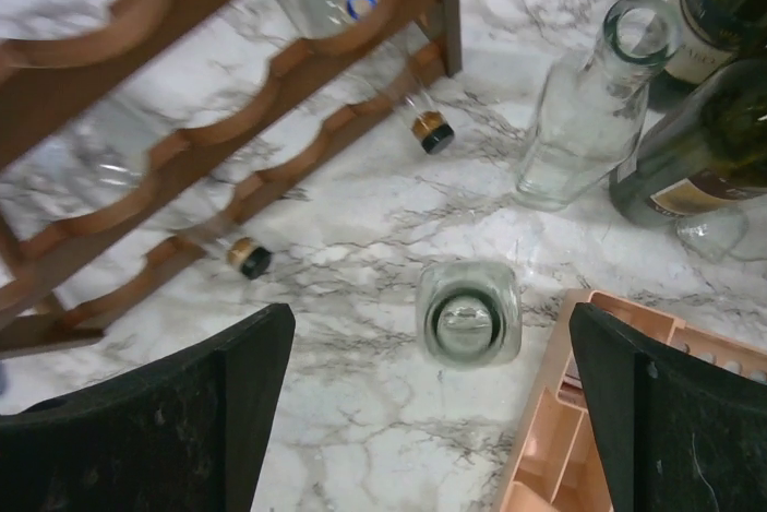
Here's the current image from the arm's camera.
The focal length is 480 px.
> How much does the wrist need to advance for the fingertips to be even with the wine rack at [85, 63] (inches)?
Close to 4.2 inches.
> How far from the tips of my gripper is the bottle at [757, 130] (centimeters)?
Estimated at 19.5 centimeters.
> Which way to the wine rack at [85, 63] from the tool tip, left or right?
I'm going with left.
